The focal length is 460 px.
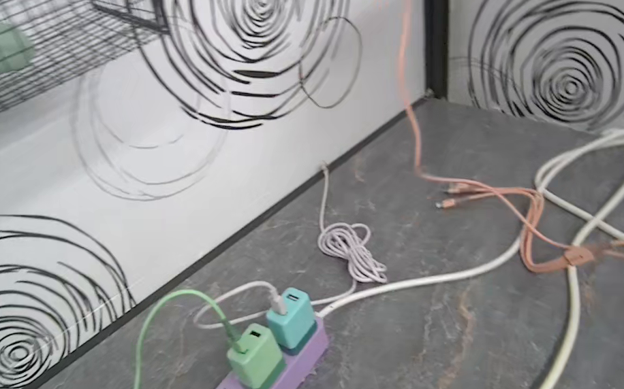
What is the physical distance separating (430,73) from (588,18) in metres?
0.242

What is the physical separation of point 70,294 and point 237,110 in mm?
310

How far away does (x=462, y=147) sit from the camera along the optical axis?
0.688 metres

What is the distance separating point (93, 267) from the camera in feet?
1.785

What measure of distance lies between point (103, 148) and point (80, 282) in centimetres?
16.0

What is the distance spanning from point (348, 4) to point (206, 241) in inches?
14.92

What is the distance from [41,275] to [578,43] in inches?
29.78

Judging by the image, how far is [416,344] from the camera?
1.455 feet

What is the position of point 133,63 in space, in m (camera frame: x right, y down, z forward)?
(-0.203, -0.136, 0.518)

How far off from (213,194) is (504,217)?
37.0cm

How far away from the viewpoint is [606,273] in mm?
472

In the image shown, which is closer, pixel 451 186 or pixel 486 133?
pixel 451 186

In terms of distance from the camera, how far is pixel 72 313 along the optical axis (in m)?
0.537

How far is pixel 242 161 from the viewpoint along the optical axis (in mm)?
649

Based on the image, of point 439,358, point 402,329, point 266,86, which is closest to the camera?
point 439,358

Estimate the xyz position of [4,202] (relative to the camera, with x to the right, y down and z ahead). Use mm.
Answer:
(-331, 8, 464)

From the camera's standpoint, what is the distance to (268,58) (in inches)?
24.98

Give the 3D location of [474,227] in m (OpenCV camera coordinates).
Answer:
(0.188, 0.040, 0.556)

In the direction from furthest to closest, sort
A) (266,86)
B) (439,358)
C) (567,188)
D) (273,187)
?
(273,187)
(266,86)
(567,188)
(439,358)

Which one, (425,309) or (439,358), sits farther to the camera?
(425,309)

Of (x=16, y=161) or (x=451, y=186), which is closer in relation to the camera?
(x=16, y=161)

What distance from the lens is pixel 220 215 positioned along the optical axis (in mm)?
648

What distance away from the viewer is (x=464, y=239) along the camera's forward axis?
1.784 ft
